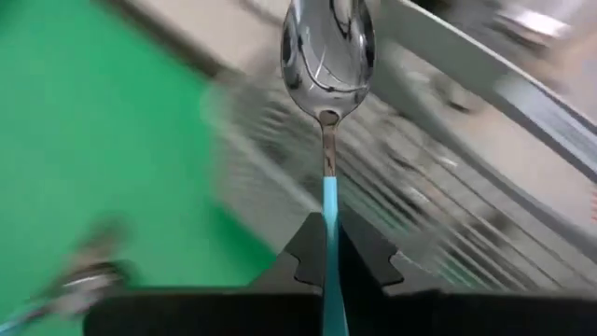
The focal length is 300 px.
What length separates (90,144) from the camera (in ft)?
0.92

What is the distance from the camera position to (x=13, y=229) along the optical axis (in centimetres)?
23.4

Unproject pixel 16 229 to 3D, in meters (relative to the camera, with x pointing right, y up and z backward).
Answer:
(-0.223, -0.047, -0.235)

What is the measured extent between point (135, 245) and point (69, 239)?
50 mm

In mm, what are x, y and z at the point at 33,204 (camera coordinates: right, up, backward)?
(-220, -29, -245)

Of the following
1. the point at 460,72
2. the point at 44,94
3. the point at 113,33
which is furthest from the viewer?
the point at 113,33

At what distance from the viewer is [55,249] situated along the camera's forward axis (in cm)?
23.6

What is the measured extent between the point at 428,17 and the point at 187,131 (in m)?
0.25

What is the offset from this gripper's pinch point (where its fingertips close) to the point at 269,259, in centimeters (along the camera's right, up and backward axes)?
(-3.9, -6.5, -16.7)

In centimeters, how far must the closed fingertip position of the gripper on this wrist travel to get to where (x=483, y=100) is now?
11.8

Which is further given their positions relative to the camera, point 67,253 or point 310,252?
point 67,253

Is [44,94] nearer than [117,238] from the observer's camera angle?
No

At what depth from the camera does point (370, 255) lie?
0.07m

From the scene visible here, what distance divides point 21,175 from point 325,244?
299mm

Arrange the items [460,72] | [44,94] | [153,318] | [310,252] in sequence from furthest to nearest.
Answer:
[44,94]
[460,72]
[310,252]
[153,318]

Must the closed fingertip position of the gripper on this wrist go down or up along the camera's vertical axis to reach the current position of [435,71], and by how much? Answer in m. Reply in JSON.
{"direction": "up", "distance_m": 0.075}

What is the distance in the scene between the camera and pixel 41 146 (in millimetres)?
267

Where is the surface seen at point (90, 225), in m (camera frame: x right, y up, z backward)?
(-0.176, -0.047, -0.250)

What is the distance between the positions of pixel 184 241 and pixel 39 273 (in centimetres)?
10.4

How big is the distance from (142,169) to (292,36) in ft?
0.73

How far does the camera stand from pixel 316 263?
0.219 feet

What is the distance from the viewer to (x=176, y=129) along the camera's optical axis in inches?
12.22

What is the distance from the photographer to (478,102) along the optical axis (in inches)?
6.54

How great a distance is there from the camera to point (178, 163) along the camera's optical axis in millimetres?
295

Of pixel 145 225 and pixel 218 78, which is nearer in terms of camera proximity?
pixel 145 225

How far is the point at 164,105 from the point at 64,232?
5.86 inches

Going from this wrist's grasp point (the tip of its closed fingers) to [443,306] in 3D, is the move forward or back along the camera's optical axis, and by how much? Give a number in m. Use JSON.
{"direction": "back", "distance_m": 0.070}
